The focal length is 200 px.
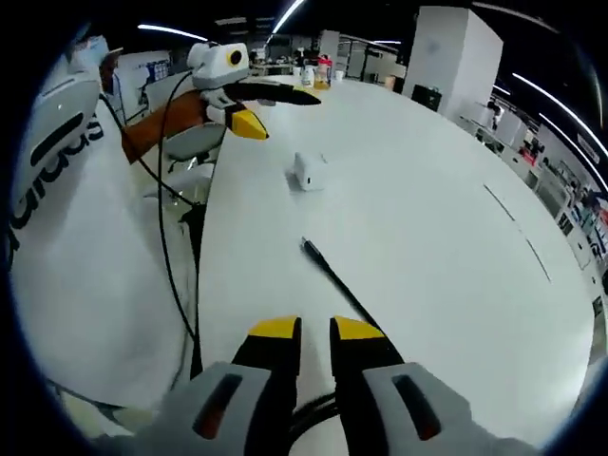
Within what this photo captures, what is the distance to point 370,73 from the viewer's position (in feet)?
16.975

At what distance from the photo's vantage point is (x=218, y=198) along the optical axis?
0.232 meters

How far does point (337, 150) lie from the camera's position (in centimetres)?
34.0

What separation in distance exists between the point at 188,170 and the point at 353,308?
0.447 m

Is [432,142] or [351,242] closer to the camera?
[351,242]

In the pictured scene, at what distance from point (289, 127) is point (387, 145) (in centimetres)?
21.9

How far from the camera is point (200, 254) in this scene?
17.7 cm

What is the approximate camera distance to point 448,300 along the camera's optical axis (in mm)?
166

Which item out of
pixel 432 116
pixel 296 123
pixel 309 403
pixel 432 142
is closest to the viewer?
pixel 309 403

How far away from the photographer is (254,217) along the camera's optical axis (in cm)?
21.6

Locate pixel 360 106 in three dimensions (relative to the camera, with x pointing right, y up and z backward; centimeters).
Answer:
(16.8, 46.8, -63.0)

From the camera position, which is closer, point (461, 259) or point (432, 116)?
point (461, 259)

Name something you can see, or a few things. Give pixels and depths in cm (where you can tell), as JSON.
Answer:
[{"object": "charger", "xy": [306, 171], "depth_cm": 22.8}, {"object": "cable", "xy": [337, 281]}]

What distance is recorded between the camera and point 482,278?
0.185 m

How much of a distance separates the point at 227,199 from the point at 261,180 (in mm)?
57

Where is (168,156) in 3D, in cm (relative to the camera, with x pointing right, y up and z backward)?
(-94.4, 49.0, -96.8)

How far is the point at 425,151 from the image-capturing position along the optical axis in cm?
41.3

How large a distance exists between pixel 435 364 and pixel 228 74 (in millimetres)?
402
